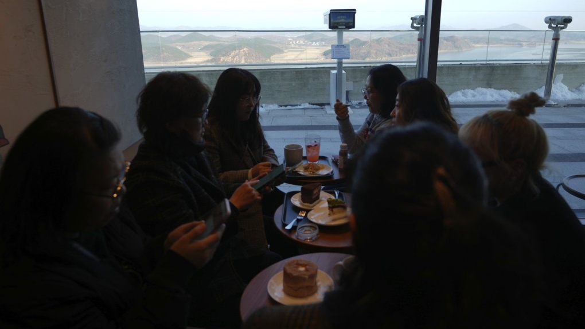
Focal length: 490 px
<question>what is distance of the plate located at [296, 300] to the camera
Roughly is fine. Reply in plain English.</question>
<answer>Approximately 118 cm.</answer>
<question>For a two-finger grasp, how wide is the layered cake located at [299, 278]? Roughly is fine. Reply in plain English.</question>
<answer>I'd estimate 8 cm.</answer>
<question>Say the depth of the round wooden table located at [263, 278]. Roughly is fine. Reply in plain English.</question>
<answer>It's roughly 128 cm from the lens.</answer>
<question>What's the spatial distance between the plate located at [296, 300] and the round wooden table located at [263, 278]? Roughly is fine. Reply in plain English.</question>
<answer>My estimate is 14 cm.</answer>
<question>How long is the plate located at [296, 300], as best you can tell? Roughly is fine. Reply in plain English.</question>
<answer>Around 16 cm, longest side.</answer>
